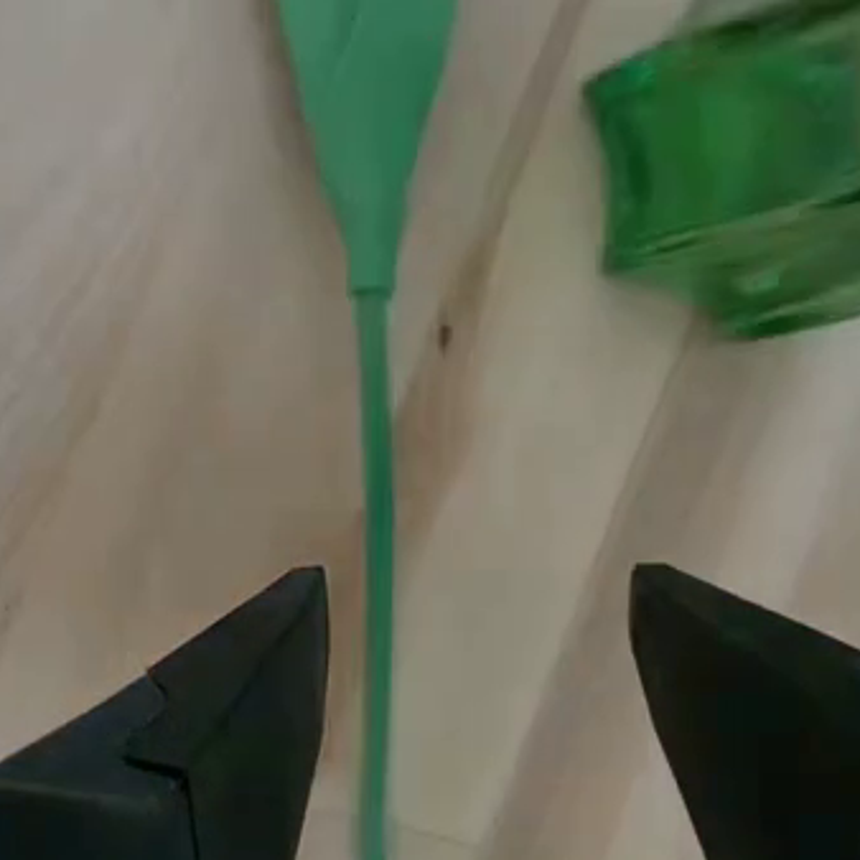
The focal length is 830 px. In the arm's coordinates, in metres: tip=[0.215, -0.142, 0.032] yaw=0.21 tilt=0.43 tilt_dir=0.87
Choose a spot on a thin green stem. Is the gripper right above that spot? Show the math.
Thin green stem: at (375, 510)
Spot straight below the gripper: (382, 556)
Offset right in the picture ~ -0.002 m
Offset up in the picture ~ 0.009 m
Picture right, in the arm's axes = (cos(yaw), sin(yaw)) = (cos(0.21), sin(0.21)) = (0.978, 0.208)
Picture up, in the arm's axes = (-sin(yaw), cos(yaw)) = (-0.208, 0.978)
Move = offset right * picture right + offset up * picture up = -0.002 * (0.978, 0.208) + 0.009 * (-0.208, 0.978) = (-0.004, 0.008) m
Goal = tip + move = (0.215, -0.142) + (-0.004, 0.008) = (0.211, -0.134) m
Distance to move = sqrt((-0.004)**2 + 0.008**2) = 0.009 m
Lined up (within 0.02 m)? 0.009 < 0.02, so yes
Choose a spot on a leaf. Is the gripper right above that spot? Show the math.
Leaf: at (367, 103)
Spot straight below the gripper: (382, 556)
Offset right in the picture ~ -0.007 m
Offset up in the picture ~ 0.072 m
Picture right, in the arm's axes = (cos(yaw), sin(yaw)) = (cos(0.21), sin(0.21)) = (0.978, 0.208)
Picture up, in the arm's axes = (-sin(yaw), cos(yaw)) = (-0.208, 0.978)
Move = offset right * picture right + offset up * picture up = -0.007 * (0.978, 0.208) + 0.072 * (-0.208, 0.978) = (-0.022, 0.069) m
Goal = tip + move = (0.215, -0.142) + (-0.022, 0.069) = (0.193, -0.073) m
Distance to move = sqrt((-0.022)**2 + 0.069**2) = 0.072 m
Lined up (within 0.02 m)? 0.072 >= 0.02, so no
